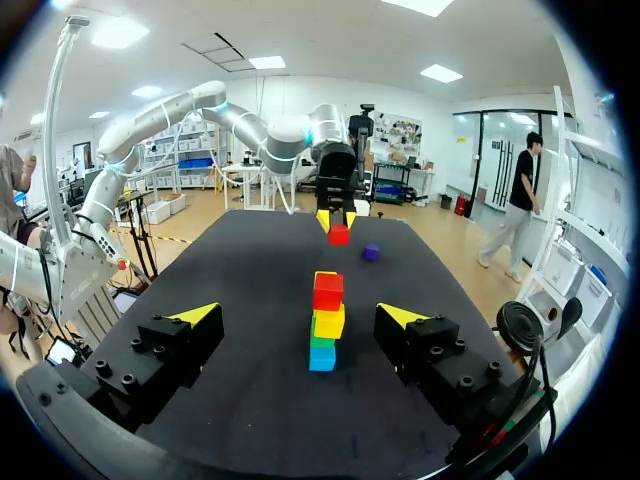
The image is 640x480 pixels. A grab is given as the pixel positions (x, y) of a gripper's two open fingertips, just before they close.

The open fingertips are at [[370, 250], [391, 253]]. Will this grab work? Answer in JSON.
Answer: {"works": false, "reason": "misses"}

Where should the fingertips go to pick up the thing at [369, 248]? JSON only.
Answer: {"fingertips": [[359, 255], [379, 254]]}

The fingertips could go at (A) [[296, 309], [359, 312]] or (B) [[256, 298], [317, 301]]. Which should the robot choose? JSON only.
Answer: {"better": "A", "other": "finger_hits_object"}

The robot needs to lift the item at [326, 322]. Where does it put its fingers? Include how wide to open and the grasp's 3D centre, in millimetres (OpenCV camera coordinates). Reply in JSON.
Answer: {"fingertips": [[302, 305], [352, 308]], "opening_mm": 56, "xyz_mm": [24, 82, 224]}

